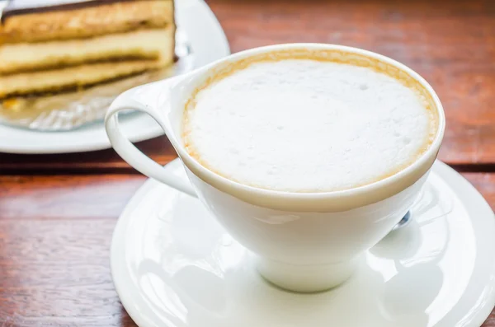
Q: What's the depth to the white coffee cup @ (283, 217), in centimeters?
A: The depth is 31.6 centimeters.
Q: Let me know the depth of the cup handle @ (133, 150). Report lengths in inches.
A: That's 15.0 inches.
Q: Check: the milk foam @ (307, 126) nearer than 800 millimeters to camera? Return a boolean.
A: true
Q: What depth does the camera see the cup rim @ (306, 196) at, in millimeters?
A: It's about 308 millimeters away.
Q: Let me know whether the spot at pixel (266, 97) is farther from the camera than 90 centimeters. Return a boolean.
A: false
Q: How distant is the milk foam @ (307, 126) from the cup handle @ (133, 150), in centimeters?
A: About 7.6 centimeters.
